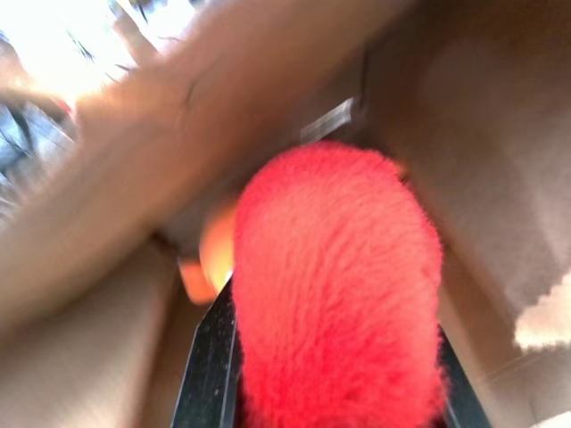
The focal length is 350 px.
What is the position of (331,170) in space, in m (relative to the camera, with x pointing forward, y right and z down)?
(0.065, 0.009, -0.008)

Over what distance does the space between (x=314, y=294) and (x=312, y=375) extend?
0.47 inches

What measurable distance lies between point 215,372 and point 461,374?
44mm

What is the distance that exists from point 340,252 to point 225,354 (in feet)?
0.089

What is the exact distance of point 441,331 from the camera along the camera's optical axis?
0.209 ft

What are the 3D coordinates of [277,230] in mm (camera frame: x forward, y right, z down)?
(64, -1, 3)

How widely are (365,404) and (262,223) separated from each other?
34 mm

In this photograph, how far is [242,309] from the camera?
63 mm

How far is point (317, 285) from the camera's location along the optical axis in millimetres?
56

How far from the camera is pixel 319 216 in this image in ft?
0.200

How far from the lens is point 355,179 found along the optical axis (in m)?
0.064

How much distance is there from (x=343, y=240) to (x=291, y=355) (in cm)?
2.0

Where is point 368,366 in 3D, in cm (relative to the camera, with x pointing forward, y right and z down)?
(5.2, 1.3, 2.3)

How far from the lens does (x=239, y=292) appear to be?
0.212ft

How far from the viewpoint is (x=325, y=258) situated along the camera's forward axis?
5.6 cm

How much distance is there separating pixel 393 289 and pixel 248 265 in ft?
0.082

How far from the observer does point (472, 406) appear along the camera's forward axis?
5.8 cm

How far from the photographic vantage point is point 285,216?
0.065 metres
